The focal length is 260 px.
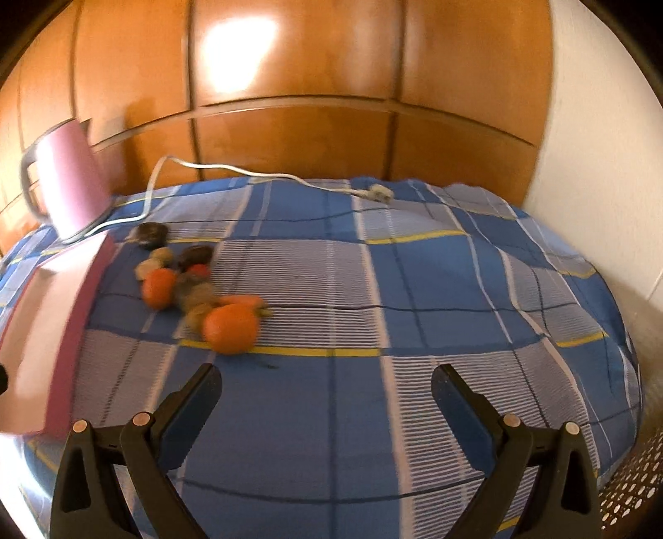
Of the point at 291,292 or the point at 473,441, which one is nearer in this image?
the point at 473,441

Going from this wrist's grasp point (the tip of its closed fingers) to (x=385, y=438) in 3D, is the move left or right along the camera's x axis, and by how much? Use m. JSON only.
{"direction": "right", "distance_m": 0.036}

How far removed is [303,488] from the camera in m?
0.112

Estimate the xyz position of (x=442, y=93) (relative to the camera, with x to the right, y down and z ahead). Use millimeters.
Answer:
(220, -370, 337)

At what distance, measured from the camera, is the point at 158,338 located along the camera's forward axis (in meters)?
0.184

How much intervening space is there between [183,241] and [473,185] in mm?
569

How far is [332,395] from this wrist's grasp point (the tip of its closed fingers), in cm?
4.7

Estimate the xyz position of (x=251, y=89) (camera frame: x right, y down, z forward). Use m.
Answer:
(-0.134, -0.362, 0.341)

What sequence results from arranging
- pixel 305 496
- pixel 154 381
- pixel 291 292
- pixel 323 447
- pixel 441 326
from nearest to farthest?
pixel 305 496 < pixel 323 447 < pixel 154 381 < pixel 441 326 < pixel 291 292

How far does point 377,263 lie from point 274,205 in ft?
0.597

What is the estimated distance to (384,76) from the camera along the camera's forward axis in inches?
12.95

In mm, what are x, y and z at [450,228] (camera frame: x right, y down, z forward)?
(154, -76, 282)

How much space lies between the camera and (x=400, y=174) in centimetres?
46.5

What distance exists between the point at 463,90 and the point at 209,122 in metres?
0.498

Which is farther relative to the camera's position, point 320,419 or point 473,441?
point 320,419

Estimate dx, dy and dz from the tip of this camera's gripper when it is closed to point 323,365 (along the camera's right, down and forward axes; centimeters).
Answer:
(-0.3, 1.8, 5.0)

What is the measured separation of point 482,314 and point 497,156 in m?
0.431

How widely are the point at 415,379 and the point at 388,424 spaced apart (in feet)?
0.135

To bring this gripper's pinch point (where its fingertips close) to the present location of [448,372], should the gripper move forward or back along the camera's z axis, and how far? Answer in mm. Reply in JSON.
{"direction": "back", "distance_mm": 41}

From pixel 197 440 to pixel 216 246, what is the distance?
0.225 metres

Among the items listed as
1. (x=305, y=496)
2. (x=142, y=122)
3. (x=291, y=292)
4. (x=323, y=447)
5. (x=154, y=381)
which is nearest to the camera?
(x=305, y=496)

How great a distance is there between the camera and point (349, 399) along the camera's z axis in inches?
6.26

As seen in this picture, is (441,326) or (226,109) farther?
(226,109)

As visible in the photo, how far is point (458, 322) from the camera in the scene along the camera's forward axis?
8.33 inches

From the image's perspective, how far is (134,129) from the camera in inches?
14.01

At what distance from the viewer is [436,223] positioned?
290 mm

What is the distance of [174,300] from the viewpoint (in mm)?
197
